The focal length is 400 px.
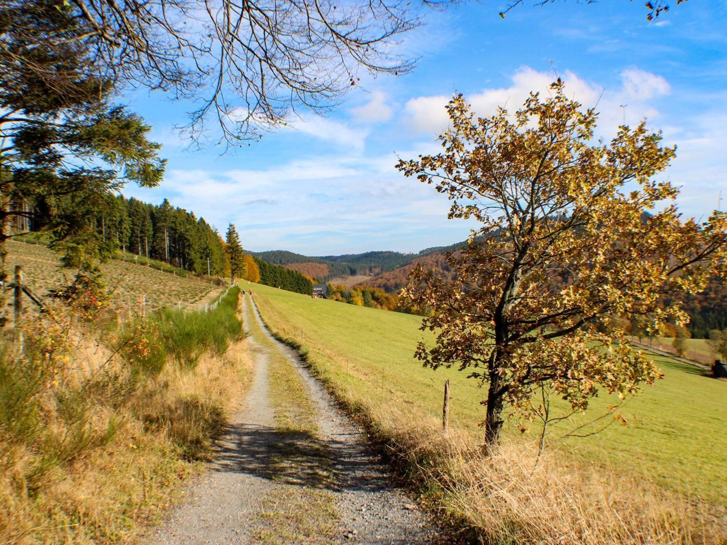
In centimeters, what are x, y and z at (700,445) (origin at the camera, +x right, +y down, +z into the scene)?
(1789, 921, 2108)

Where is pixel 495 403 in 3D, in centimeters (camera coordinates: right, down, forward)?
(194, 193, 583)

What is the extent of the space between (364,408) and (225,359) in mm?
6646

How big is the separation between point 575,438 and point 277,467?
15129 millimetres

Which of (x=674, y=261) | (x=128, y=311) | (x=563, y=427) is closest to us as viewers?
(x=674, y=261)

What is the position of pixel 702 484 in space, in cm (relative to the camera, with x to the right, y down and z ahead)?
(1276, 798, 1495)

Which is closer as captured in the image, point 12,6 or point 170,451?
point 12,6

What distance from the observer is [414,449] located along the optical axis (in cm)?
612

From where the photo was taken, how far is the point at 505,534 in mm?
3940

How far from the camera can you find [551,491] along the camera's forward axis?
14.5ft

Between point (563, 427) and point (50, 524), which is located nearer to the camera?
point (50, 524)

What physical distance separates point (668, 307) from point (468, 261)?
2497 millimetres

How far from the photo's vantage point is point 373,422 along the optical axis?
27.0ft

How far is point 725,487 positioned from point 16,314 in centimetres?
2286

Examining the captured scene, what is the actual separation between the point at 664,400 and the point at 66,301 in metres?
40.6

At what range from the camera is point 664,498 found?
6.00 m

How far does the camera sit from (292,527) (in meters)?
4.49

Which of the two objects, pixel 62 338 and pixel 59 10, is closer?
pixel 59 10

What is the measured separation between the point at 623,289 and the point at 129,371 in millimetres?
8126

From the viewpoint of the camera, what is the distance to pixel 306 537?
4336 millimetres

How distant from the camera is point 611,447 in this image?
18.2 meters

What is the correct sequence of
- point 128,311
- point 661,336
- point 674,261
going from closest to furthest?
1. point 661,336
2. point 674,261
3. point 128,311

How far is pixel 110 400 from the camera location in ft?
21.1
